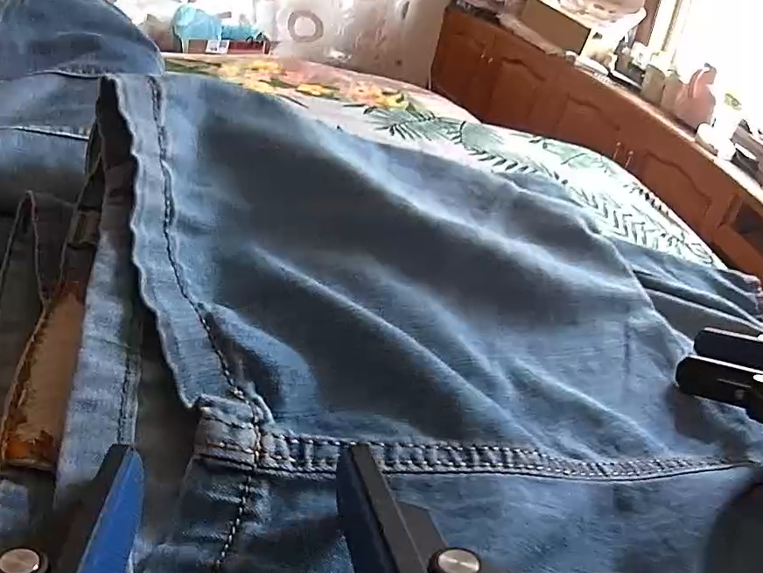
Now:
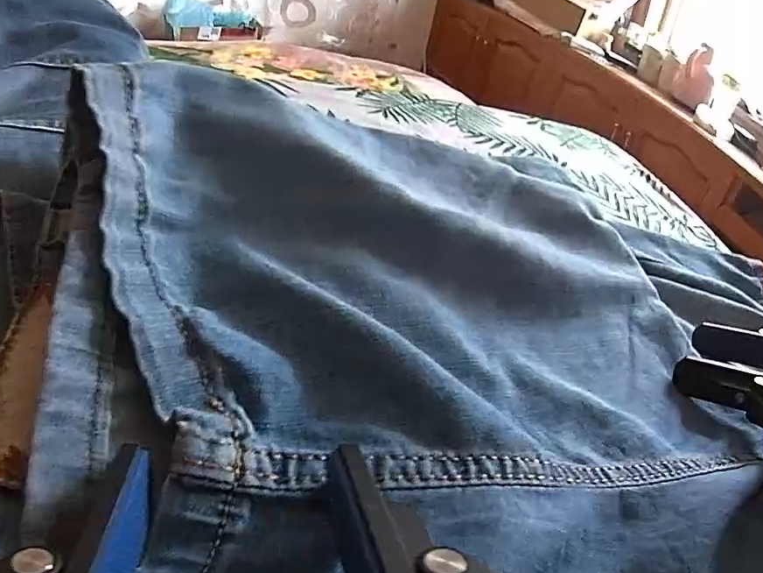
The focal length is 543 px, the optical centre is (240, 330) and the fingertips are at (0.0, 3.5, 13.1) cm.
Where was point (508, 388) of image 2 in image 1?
[508, 389]
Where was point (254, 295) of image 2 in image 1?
[271, 296]
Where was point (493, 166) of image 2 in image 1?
[495, 181]
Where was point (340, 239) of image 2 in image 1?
[350, 246]
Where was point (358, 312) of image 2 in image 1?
[368, 313]
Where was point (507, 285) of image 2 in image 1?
[507, 293]
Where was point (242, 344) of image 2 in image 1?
[261, 340]
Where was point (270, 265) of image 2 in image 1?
[286, 268]
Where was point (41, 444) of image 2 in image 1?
[73, 429]
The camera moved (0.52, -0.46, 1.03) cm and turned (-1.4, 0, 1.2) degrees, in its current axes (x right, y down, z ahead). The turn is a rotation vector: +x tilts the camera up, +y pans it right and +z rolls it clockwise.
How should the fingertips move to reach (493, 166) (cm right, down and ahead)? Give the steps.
Same point in image 1: (495, 181)
Lens distortion: too large to triangulate
Estimated depth ≈ 22.4 cm
Right of the camera ≈ 11.7 cm
Down from the camera ≈ -7.6 cm
From the fingertips = (right, down, depth) - fingertips = (11.7, -7.6, 22.4) - (0.0, 3.5, 13.1) = (11.7, -11.1, 9.3) cm
Would the fingertips close on that exact spot? no
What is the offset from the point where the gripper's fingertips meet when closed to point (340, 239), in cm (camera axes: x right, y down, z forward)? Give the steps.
Same point in image 1: (350, 246)
Lens distortion: small
Without the rotation = (350, 246) rotated by (1.4, 0, -1.2) degrees = (349, 230)
Disparity in x = 349 - 340 = 9 px, too small to triangulate
Estimated depth ≈ 16.4 cm
Right of the camera = (x - centre x) · depth / focal length = (340 - 240) · 16.4 / 543 = 3.0 cm
Down from the camera = (y - centre y) · depth / focal length = (239 - 330) · 16.4 / 543 = -2.7 cm
From the fingertips = (right, down, depth) - fingertips = (3.0, -2.7, 16.4) - (0.0, 3.5, 13.1) = (3.0, -6.2, 3.3) cm
Would the fingertips close on that exact spot? no
